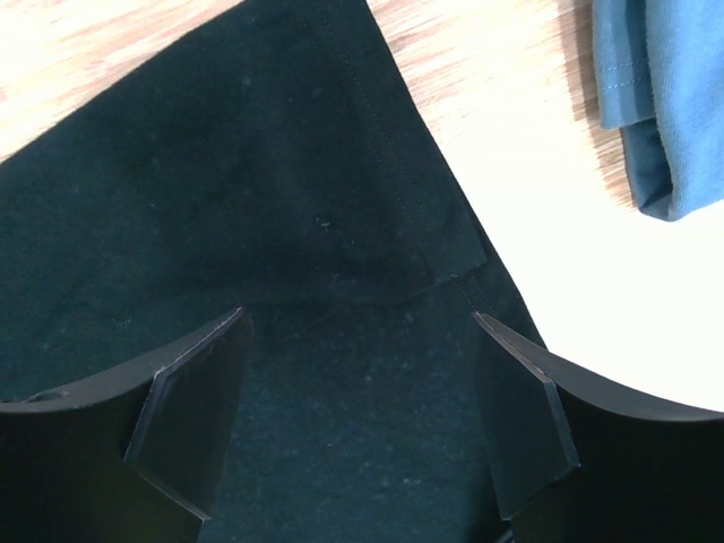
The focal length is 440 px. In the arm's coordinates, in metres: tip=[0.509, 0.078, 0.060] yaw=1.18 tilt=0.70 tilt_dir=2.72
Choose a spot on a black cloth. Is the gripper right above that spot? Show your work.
Black cloth: pixel (263, 172)
Spot straight below the gripper: (355, 296)
Gap right in the picture ~ -0.036 m
Gap up in the picture ~ 0.051 m
Picture right, in the arm's axes = (cos(yaw), sin(yaw)) = (cos(1.18), sin(1.18)) = (0.381, 0.925)
Picture up, in the arm's axes = (-sin(yaw), cos(yaw)) = (-0.925, 0.381)
Move = gap right * picture right + gap up * picture up = -0.036 * (0.381, 0.925) + 0.051 * (-0.925, 0.381) = (-0.061, -0.014) m
Target = tip + move = (0.509, 0.078) + (-0.061, -0.014) = (0.448, 0.064) m
Length of the move = sqrt((-0.061)**2 + (-0.014)**2) = 0.063 m
Lined up (within 0.02 m)? 0.063 >= 0.02, so no
